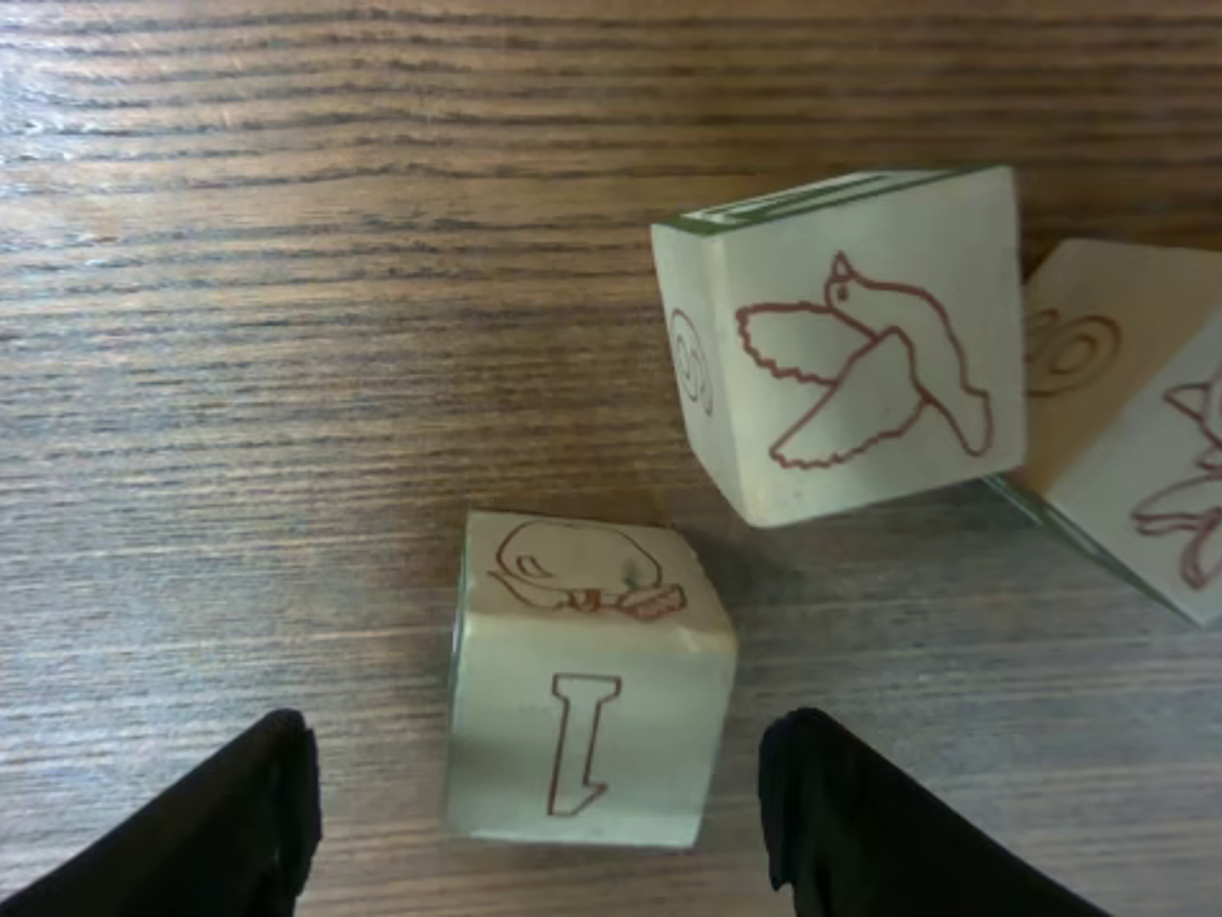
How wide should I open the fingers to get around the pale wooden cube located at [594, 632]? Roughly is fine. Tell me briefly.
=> In reality, the pale wooden cube located at [594, 632] is 0.03 m wide.
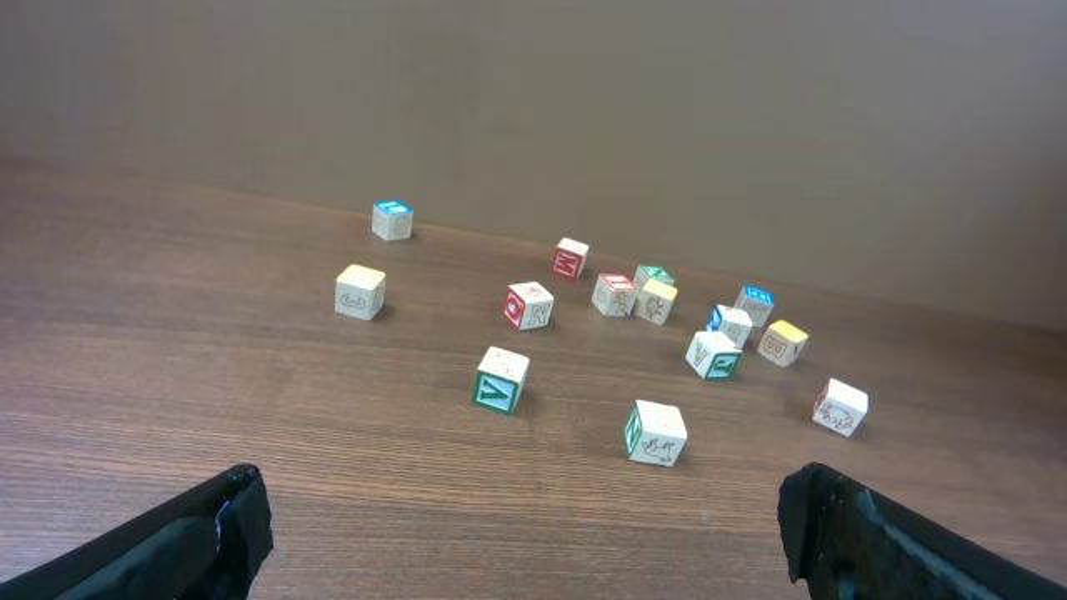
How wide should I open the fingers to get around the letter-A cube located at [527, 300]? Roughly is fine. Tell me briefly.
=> In reality, the letter-A cube located at [527, 300] is 0.04 m wide.
